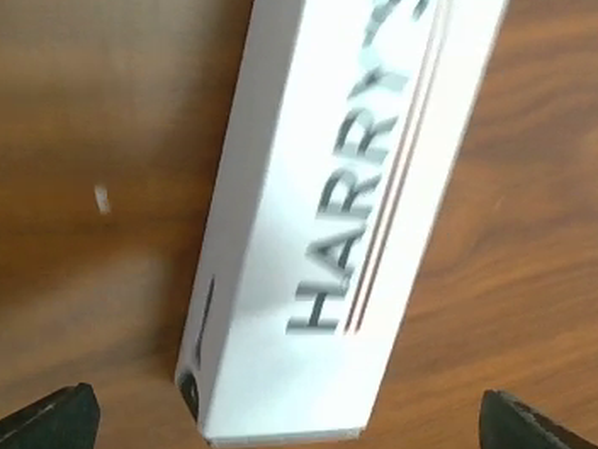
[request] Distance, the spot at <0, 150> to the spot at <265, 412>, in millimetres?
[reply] 98 mm
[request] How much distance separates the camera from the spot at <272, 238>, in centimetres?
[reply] 16.9 cm
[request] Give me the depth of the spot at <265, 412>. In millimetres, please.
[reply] 186 mm
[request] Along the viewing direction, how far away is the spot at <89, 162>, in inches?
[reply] 7.0 in
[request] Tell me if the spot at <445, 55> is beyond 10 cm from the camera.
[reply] yes
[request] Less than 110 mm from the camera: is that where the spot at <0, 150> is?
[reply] no
